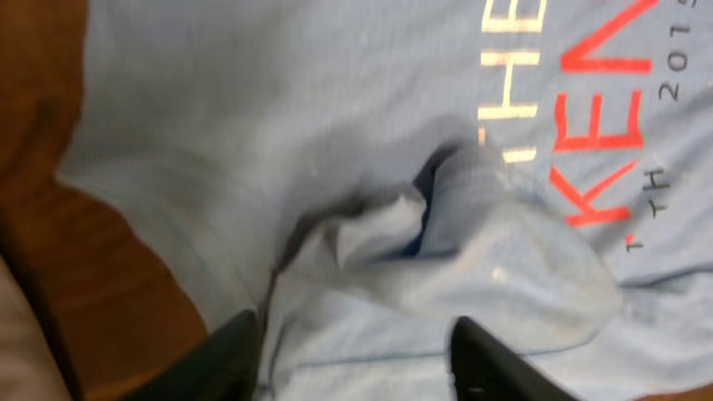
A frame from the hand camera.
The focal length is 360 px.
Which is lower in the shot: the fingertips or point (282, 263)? The fingertips are lower in the shot.
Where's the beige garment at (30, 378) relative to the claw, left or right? Left, no doubt.
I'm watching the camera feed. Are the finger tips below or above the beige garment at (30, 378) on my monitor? In the 2D image, the finger tips are above the beige garment at (30, 378).
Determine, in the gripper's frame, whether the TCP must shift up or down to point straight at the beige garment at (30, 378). The gripper should go down.
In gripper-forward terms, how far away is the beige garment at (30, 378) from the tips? About 2 cm, forward only.
